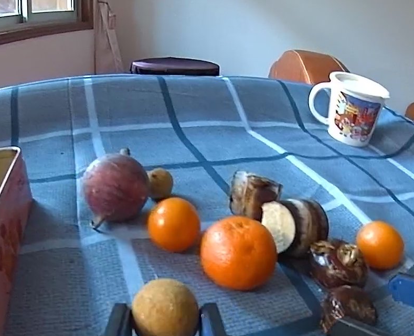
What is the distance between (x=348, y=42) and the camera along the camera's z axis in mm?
2242

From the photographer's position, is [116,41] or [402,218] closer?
[402,218]

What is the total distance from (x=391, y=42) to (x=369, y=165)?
7.939ft

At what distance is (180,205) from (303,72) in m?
1.351

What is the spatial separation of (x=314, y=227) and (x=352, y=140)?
0.318 meters

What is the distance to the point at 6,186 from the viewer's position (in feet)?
0.586

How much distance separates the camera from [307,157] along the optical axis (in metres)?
0.391

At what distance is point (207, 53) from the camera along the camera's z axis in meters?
2.453

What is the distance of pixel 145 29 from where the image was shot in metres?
2.408

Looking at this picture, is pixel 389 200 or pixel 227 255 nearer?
pixel 227 255

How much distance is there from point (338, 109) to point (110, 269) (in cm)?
41.5

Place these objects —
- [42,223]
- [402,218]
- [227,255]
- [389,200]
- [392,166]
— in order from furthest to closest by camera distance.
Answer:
[392,166] → [389,200] → [402,218] → [42,223] → [227,255]

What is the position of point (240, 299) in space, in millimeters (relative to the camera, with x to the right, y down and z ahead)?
(22, 77, 178)

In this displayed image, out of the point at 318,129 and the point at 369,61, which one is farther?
the point at 369,61

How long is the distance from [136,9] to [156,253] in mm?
2575

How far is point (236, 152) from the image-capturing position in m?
0.371

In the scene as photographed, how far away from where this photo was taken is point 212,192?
287 millimetres

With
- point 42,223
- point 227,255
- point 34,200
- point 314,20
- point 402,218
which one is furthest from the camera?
point 314,20

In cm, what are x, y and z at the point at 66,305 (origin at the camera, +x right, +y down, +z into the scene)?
(-7.9, 7.6, 15.5)

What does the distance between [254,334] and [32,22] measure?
1967 mm

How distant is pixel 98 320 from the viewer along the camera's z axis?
14.8 cm

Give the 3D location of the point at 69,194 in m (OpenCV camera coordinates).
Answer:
(-0.118, 0.020, 0.259)

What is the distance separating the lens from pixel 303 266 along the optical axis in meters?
0.211
